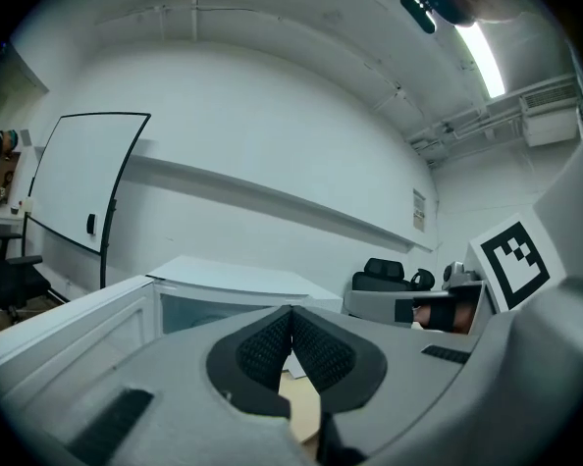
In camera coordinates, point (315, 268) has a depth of 46.6 inches.
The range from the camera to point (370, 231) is 56.5 inches.
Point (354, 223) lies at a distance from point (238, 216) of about 40.8 inches.
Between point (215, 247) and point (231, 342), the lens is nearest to point (231, 342).
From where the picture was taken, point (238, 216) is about 39.2 inches away.
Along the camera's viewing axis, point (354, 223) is 53.2 inches out.
